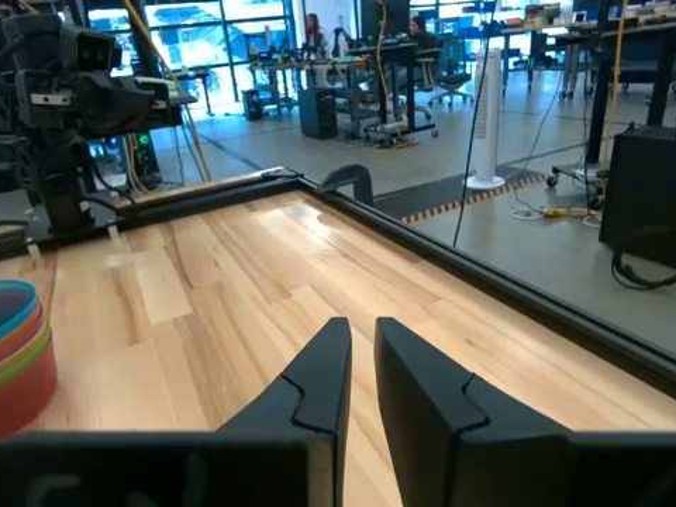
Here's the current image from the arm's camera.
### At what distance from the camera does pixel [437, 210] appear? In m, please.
2.92

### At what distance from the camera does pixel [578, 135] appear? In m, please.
4.03

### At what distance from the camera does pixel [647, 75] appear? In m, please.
3.32

